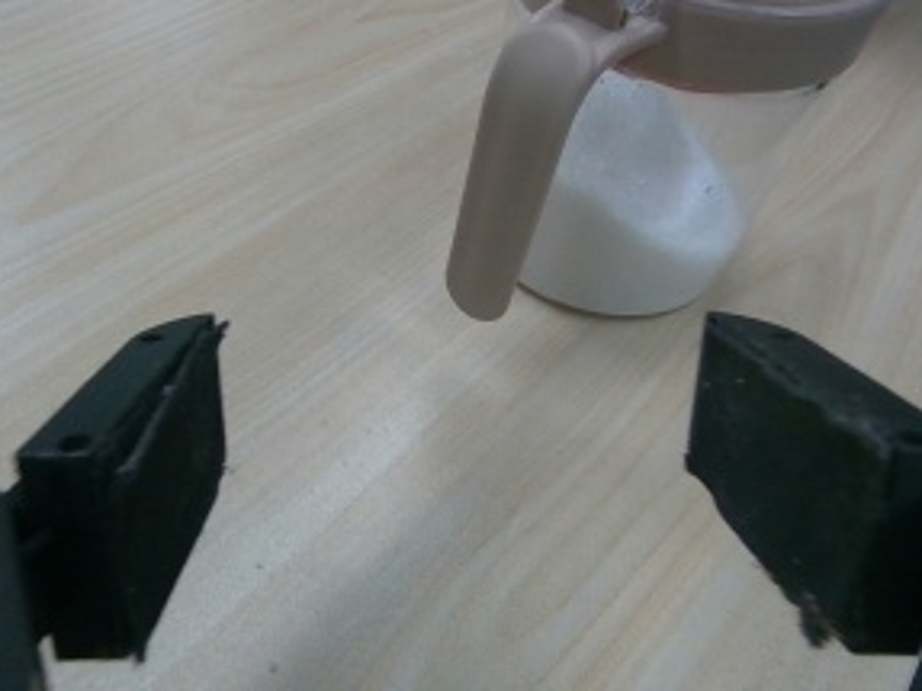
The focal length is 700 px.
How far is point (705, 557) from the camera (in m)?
0.16
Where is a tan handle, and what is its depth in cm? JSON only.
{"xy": [563, 49], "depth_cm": 12.4}
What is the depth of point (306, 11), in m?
0.29
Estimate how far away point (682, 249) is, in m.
0.18
